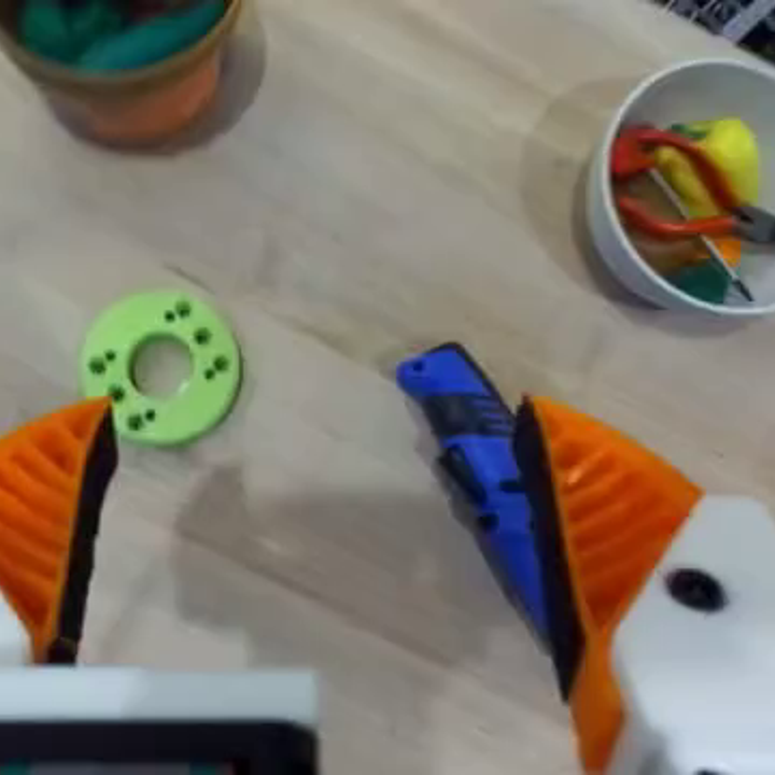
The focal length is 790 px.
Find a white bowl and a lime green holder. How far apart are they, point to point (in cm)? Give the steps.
White bowl: at (702, 89), depth ~ 46.0 cm
Lime green holder: at (160, 313), depth ~ 44.9 cm
Difference in the image plane ~ 34.2 cm
Depth difference = 46.0 - 44.9 = 1.1 cm
Straight-line distance = sqrt(difference in the image plane**2 + depth difference**2) = sqrt(34.2**2 + 1.1**2) = 34.2 cm
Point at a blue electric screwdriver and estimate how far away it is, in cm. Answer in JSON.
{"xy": [444, 379], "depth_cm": 44.5}
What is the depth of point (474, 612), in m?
0.460
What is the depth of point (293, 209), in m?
0.487
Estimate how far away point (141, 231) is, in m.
0.476
